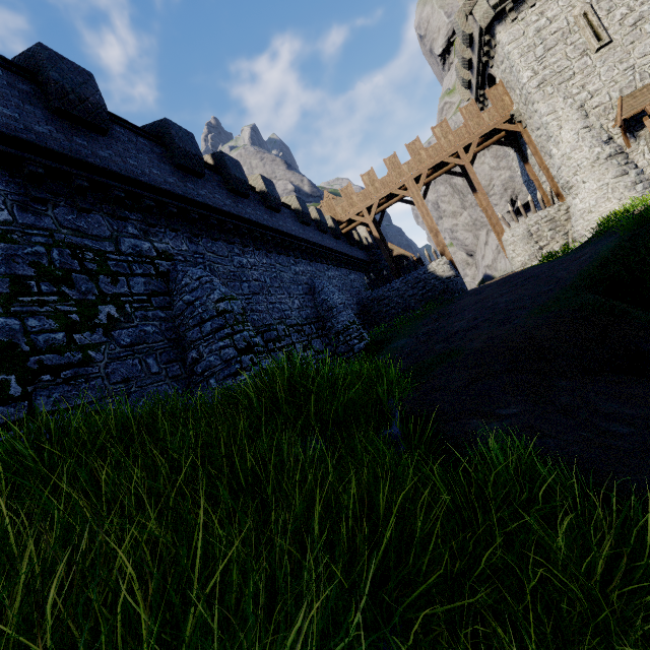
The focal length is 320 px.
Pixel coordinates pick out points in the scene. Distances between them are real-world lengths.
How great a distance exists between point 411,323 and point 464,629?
17781mm

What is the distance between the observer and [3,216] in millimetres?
6875

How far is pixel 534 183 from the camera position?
79.9 feet

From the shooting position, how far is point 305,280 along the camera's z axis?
19.2 meters

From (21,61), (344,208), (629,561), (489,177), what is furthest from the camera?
(489,177)

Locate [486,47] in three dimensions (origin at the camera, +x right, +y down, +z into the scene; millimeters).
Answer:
(10662, -18282, 21391)

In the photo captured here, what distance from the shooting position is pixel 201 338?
369 inches

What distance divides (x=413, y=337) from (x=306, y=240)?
32.6ft

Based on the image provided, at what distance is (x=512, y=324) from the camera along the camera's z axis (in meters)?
9.53

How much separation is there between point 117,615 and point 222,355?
27.7 ft

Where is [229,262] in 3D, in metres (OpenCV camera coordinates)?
(-3.92, -2.55, 13.28)

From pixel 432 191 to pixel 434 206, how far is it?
3670mm

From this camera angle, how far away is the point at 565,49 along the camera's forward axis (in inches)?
722

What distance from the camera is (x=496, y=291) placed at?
15.8 m

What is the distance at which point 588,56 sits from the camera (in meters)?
18.0

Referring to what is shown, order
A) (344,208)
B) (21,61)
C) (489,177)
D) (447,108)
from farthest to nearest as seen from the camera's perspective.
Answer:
(447,108)
(489,177)
(344,208)
(21,61)

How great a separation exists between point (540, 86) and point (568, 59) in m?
1.71

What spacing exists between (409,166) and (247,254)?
16.9m

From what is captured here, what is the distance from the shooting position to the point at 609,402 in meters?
5.51

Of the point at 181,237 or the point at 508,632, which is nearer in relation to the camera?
the point at 508,632

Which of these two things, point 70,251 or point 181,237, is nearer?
point 70,251

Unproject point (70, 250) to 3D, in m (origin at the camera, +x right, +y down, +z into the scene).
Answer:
(-6.12, -1.79, 7.81)

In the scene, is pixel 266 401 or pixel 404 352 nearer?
pixel 266 401
